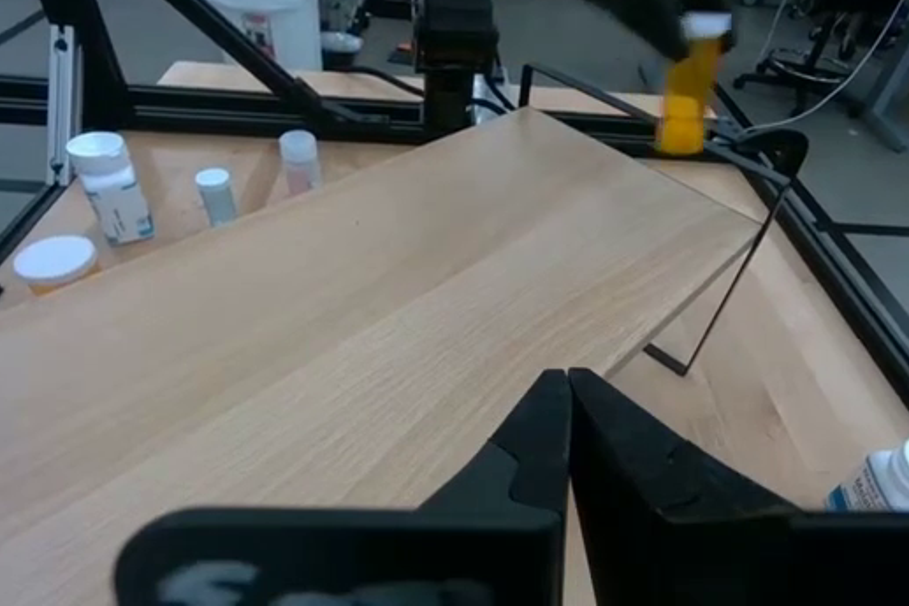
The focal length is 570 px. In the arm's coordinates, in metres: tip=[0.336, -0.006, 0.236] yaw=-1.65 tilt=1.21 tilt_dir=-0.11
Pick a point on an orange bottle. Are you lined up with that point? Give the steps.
Orange bottle: pixel (691, 83)
Going straight down, the gripper lands at: (511, 597)
Error right in the image ≈ 0.077 m
Error up in the image ≈ 0.196 m
Image right, in the arm's axes = (cos(yaw), sin(yaw)) = (cos(-1.65), sin(-1.65)) = (-0.079, -0.997)
Image up, in the arm's axes = (-sin(yaw), cos(yaw)) = (0.997, -0.079)
Move = error right * image right + error up * image up = 0.077 * (-0.079, -0.997) + 0.196 * (0.997, -0.079) = (0.189, -0.092) m
Target = tip + move = (0.336, -0.006) + (0.189, -0.092) = (0.525, -0.098) m
Distance to move = sqrt(0.189^2 + (-0.092)^2) = 0.210 m
Lined up (within 0.02 m)? 0.210 >= 0.02, so no
